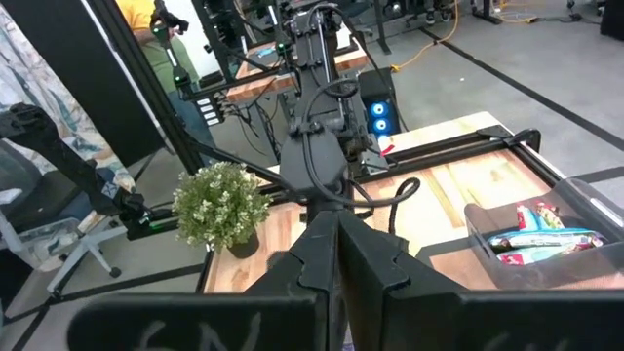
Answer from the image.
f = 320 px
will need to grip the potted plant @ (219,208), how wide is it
Just about 7.0 inches.
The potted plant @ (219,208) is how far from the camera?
I'd estimate 22.3 inches.
